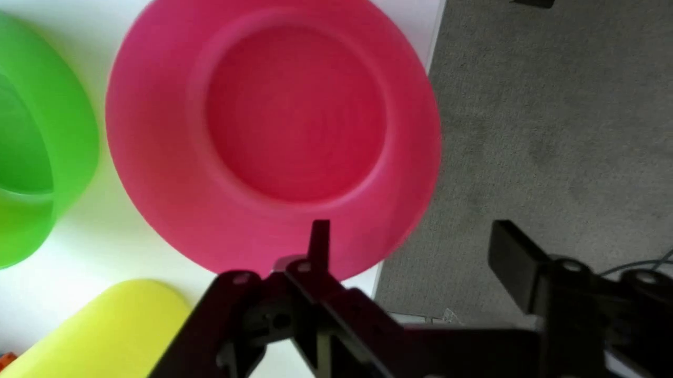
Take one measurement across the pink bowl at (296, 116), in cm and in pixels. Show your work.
Physical size: about 14.6 cm
Edge pixels: (108, 140), (439, 140)
Size in pixels = 439 - 108 = 331 px
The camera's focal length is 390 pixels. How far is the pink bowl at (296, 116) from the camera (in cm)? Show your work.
Depth = focal length * physical size / size in pixels = 390 * 14.6 / 331 = 17.2 cm
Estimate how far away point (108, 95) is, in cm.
16.5
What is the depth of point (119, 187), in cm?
20.1
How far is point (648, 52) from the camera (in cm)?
84.7
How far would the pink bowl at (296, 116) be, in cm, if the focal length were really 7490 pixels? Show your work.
Depth = focal length * physical size / size in pixels = 7490 * 14.6 / 331 = 330.4 cm
